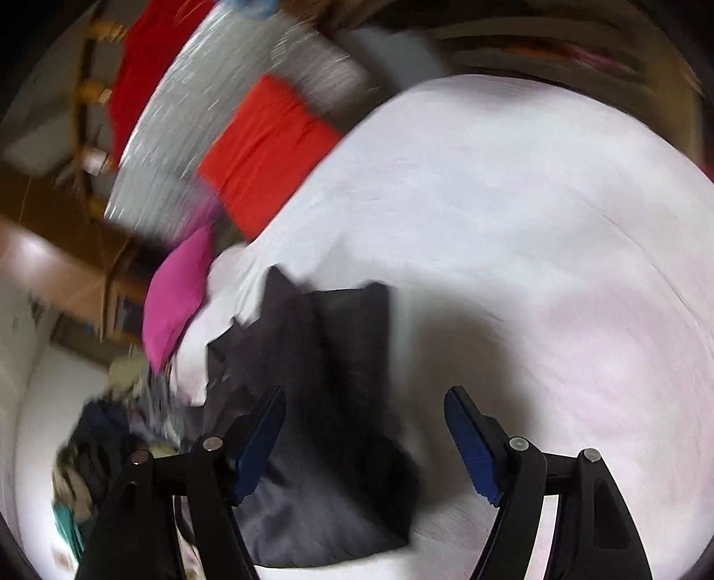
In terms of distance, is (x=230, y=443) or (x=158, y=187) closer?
(x=230, y=443)

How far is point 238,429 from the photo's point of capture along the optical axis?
0.081m

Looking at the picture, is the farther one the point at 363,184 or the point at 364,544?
the point at 363,184

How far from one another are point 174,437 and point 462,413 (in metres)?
0.938

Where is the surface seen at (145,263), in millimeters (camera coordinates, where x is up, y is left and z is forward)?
(215, 890, 853)

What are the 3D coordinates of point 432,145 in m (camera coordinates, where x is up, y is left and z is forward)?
(0.202, -0.083, 0.274)

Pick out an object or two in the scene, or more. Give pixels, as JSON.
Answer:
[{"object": "garment", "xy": [329, 401]}]

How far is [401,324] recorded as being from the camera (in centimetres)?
22.0

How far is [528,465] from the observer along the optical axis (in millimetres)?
60

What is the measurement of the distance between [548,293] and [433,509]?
15.5 centimetres

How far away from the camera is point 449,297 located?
19.6 cm

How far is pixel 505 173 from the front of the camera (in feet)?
0.618

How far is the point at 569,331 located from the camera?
0.411ft

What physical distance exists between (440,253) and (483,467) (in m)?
0.176

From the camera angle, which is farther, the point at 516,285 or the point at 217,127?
the point at 217,127

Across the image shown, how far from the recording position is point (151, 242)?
855mm

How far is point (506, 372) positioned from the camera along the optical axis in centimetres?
14.7

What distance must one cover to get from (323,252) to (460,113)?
261 mm
